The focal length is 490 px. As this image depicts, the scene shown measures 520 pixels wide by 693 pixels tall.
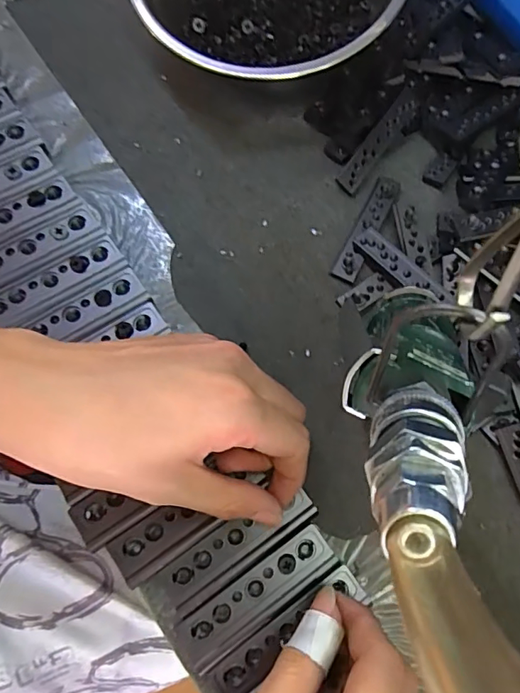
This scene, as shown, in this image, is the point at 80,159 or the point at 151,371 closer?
the point at 151,371

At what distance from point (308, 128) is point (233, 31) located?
9.2 cm

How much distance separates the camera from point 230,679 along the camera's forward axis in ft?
0.850

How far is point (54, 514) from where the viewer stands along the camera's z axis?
20.14 inches

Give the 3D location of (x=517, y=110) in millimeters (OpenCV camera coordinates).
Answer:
(197, -180, 351)

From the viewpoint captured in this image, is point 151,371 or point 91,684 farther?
point 91,684

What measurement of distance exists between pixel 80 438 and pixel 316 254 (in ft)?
0.654

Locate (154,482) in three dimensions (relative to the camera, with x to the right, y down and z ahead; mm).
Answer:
(-44, 61, 230)

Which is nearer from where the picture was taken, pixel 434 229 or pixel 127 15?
pixel 434 229

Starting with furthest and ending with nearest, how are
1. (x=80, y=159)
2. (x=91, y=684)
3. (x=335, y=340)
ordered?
(x=91, y=684), (x=80, y=159), (x=335, y=340)

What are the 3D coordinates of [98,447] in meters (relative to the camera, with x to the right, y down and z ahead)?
(-0.064, 0.042, 0.217)

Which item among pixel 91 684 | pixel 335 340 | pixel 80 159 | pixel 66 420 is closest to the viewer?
pixel 66 420

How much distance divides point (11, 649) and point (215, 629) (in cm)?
24.8

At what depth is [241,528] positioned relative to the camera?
28.3cm

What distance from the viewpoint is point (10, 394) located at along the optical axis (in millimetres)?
216

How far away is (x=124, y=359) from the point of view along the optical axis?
9.14 inches

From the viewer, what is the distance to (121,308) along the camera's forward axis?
0.331m

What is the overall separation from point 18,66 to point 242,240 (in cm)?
21.6

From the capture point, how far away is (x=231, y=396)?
0.218 metres

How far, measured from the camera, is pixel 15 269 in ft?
1.122

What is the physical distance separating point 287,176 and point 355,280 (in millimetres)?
96

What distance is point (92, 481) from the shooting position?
22.8cm

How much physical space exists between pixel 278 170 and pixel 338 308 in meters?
0.116
